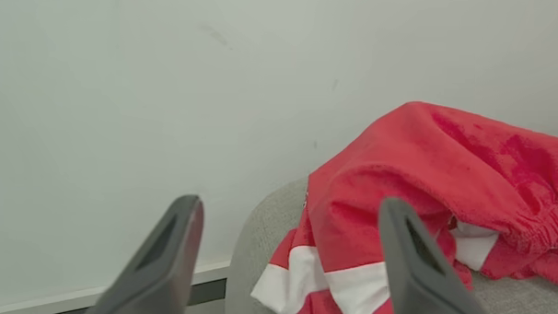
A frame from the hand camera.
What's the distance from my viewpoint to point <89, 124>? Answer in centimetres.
58.7
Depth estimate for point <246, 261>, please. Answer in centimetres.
38.0
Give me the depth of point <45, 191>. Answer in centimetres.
61.1
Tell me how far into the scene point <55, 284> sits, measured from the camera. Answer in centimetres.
67.4
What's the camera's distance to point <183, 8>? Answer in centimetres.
55.6
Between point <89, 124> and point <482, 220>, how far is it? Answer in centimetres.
50.7
